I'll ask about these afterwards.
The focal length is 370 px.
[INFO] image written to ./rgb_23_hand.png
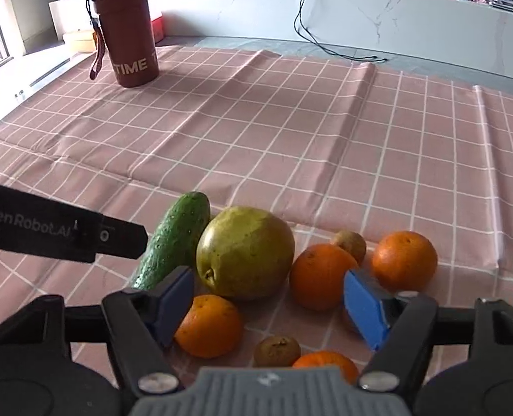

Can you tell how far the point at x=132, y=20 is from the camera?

About 46.8 centimetres.

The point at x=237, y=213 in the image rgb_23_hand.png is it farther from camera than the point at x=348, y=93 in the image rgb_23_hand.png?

Nope.

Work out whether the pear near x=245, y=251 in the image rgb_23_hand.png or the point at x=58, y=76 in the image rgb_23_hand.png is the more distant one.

The point at x=58, y=76 in the image rgb_23_hand.png.

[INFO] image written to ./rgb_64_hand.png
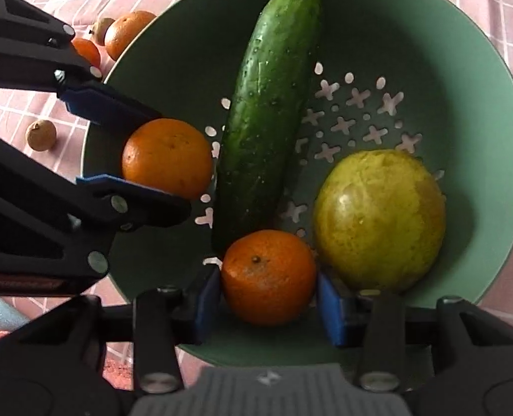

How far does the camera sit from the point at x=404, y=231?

About 14.5 centimetres.

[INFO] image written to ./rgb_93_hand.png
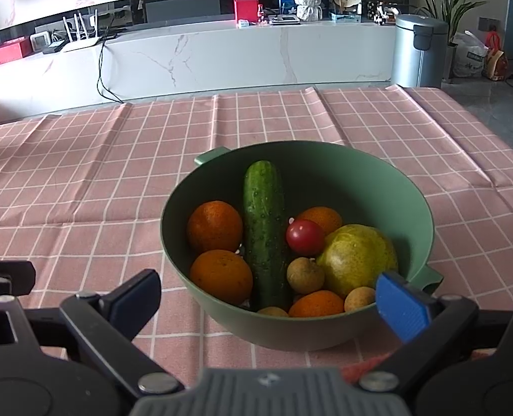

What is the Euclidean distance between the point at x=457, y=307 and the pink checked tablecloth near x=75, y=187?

About 46.6 centimetres.

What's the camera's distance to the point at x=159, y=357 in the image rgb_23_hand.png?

About 6.7 centimetres.

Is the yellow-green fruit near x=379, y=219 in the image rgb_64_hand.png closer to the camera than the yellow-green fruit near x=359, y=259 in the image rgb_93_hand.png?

Yep.

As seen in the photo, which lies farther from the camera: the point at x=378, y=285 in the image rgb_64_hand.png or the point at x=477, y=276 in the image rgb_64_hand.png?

The point at x=378, y=285 in the image rgb_64_hand.png.

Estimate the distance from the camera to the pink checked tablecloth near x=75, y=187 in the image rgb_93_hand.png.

About 44.8 centimetres.

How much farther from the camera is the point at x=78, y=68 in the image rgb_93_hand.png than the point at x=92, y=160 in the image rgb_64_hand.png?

147.5 centimetres.

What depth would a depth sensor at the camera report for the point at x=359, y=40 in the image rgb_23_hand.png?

About 154.7 centimetres.

